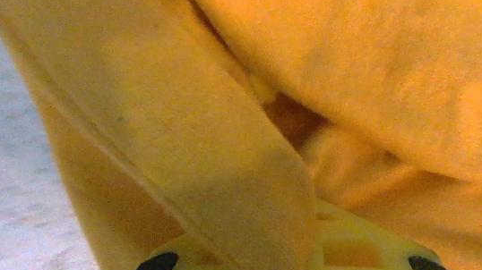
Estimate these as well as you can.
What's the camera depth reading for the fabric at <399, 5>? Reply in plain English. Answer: The fabric at <399, 5> appears at a camera distance of 10.5 cm.
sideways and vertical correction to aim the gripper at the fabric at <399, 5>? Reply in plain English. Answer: Aligning the claw with the fabric at <399, 5> in the gripper's own frame takes 3.2 cm right and 4.8 cm up.
